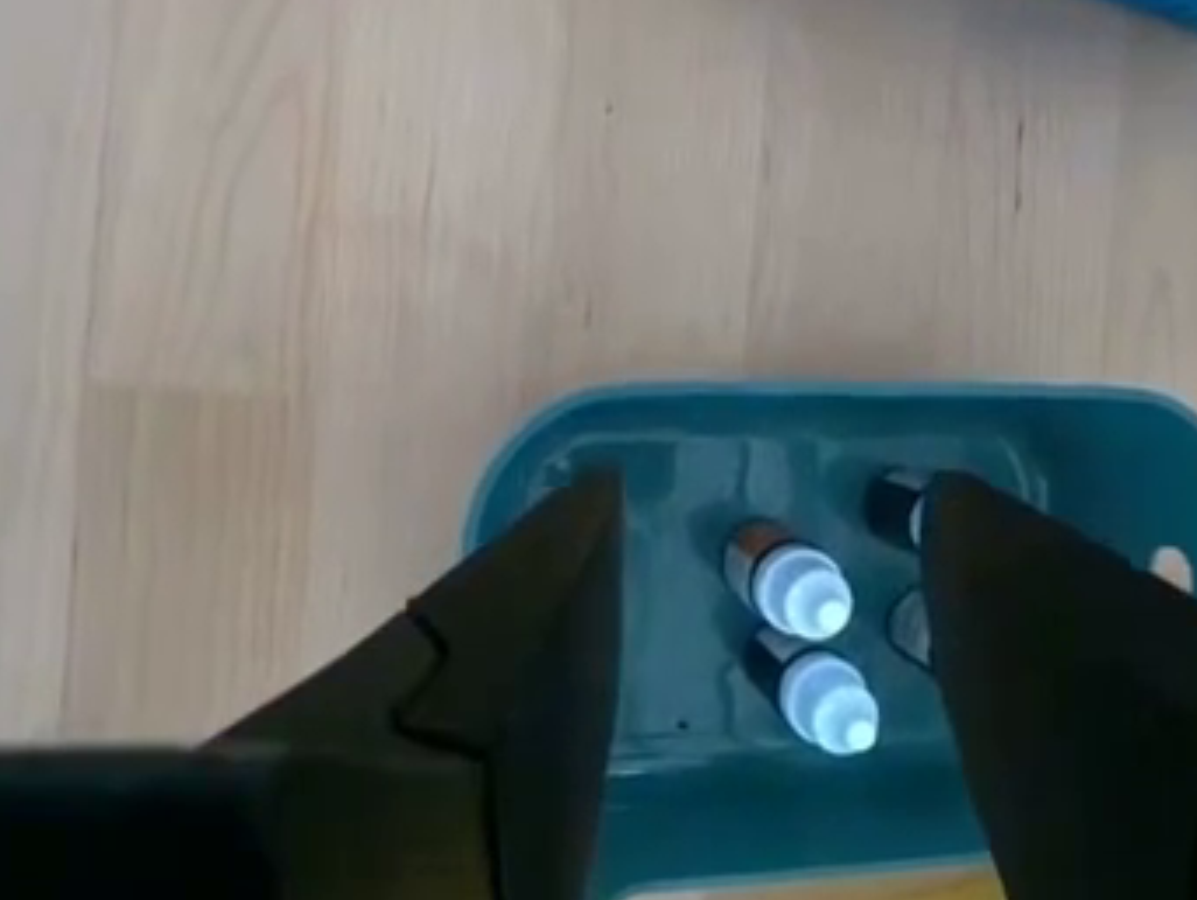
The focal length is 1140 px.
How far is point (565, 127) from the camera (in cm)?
25.5
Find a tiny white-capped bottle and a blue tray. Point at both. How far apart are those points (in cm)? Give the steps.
Tiny white-capped bottle: pixel (789, 579), depth ≈ 22.8 cm
Blue tray: pixel (733, 807), depth ≈ 24.8 cm
Gap across the image ≈ 5.5 cm
Depth gap = 24.8 − 22.8 = 2.0 cm
Straight-line distance = √(gap across the image² + depth gap²) = √(5.5² + 2.0²) = 5.9 cm
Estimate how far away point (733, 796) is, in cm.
25.2
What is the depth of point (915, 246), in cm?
27.4
